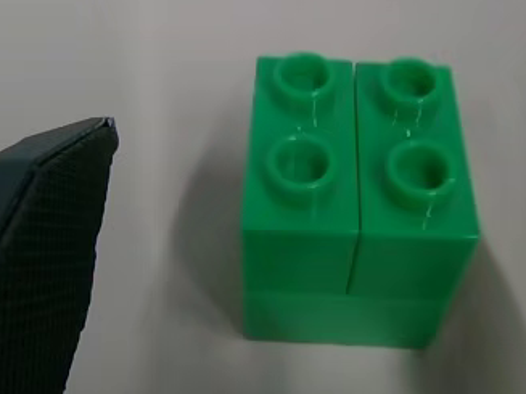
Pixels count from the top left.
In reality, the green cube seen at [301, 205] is 1.6 cm wide.
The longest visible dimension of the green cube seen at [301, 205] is 3.7 cm.
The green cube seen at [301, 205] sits 8.9 cm from the camera.
